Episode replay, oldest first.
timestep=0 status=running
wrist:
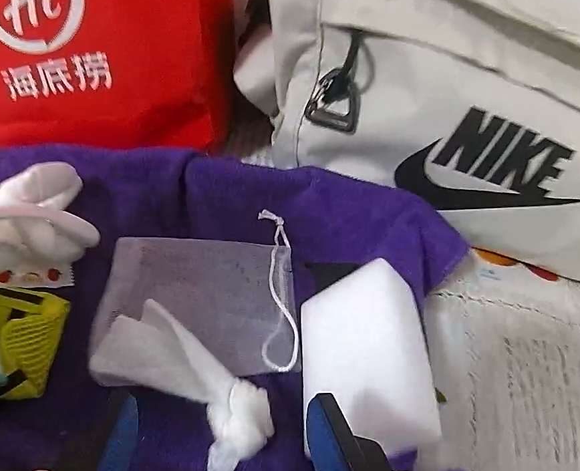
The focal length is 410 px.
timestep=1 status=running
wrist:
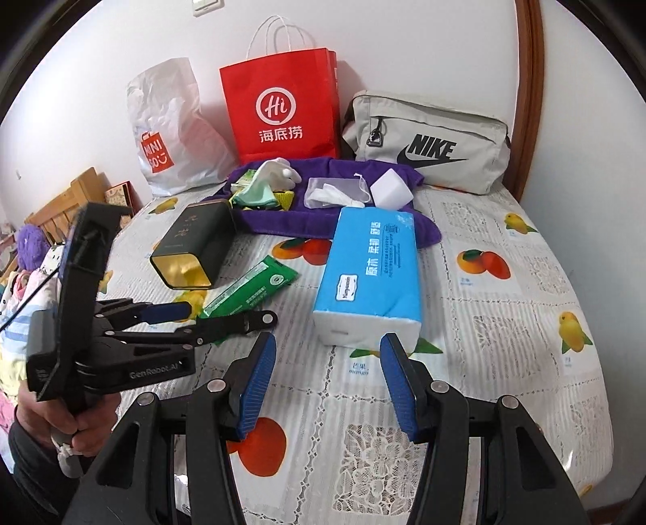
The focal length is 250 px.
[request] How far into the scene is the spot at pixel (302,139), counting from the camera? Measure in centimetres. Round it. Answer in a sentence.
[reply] From the look of it, the spot at pixel (302,139) is 47 centimetres from the camera.
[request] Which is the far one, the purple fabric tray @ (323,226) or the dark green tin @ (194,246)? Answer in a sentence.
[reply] In this photo, of the purple fabric tray @ (323,226) and the dark green tin @ (194,246), the more distant one is the purple fabric tray.
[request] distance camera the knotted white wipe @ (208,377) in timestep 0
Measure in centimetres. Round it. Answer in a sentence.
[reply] The camera's distance to the knotted white wipe @ (208,377) in timestep 0 comes out to 17 centimetres.
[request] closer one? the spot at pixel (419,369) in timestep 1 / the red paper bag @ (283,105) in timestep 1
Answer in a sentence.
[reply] Between the spot at pixel (419,369) in timestep 1 and the red paper bag @ (283,105) in timestep 1, the one more in the foreground is the spot at pixel (419,369) in timestep 1.
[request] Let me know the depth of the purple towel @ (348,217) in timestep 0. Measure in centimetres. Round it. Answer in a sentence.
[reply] Along the camera's viewing axis, the purple towel @ (348,217) in timestep 0 is 25 centimetres out.
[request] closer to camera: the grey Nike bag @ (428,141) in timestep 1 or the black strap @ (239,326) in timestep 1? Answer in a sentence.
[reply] Between the grey Nike bag @ (428,141) in timestep 1 and the black strap @ (239,326) in timestep 1, the one closer to the camera is the black strap.
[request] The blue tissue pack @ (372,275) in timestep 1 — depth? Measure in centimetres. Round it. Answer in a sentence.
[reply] The scene depth at the blue tissue pack @ (372,275) in timestep 1 is 21 centimetres.
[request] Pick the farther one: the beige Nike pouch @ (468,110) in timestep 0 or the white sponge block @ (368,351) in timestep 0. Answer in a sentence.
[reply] Seen from the camera, of the beige Nike pouch @ (468,110) in timestep 0 and the white sponge block @ (368,351) in timestep 0 the further one is the beige Nike pouch.
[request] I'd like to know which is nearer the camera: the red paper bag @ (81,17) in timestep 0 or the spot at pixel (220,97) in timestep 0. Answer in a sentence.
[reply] Looking at the red paper bag @ (81,17) in timestep 0 and the spot at pixel (220,97) in timestep 0, the camera sits closer to the red paper bag @ (81,17) in timestep 0.
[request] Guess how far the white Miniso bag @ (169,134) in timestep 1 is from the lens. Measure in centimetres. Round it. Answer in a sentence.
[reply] The z-distance from the camera to the white Miniso bag @ (169,134) in timestep 1 is 38 centimetres.
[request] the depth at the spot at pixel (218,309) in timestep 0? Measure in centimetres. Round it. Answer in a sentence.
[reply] The distance from the camera to the spot at pixel (218,309) in timestep 0 is 21 centimetres.
